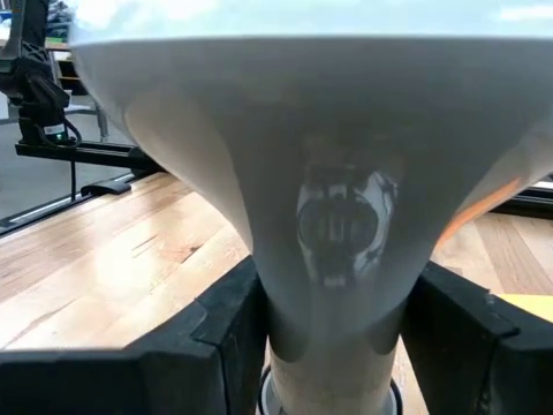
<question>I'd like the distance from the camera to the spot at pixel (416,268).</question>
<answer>That's 7.2cm.</answer>
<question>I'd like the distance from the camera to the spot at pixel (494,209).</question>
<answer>That's 43.2cm.</answer>
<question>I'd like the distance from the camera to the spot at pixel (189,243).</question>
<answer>That's 35.6cm.</answer>
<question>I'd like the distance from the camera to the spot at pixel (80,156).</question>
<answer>That's 62.5cm.</answer>
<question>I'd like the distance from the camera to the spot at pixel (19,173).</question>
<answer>That's 321.5cm.</answer>
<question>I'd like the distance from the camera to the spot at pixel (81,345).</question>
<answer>That's 22.9cm.</answer>
